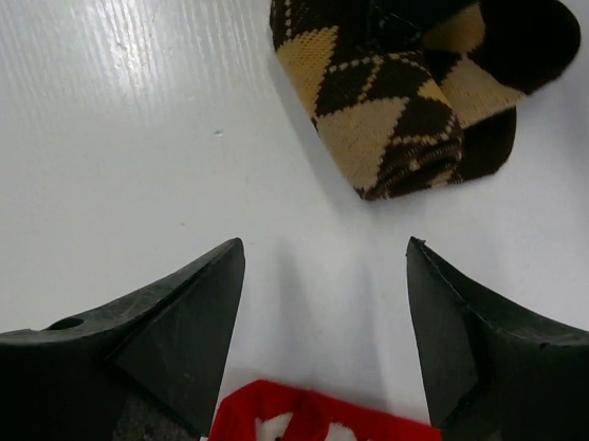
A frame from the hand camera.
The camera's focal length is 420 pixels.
**Give me the range from the camera to the fabric at x=268, y=418. Reply in plain English.**
The depth is 204 mm.

**You're trying to reach the fabric at x=268, y=418. Move left or right? Reply in plain English.**
Left for the fabric at x=268, y=418.

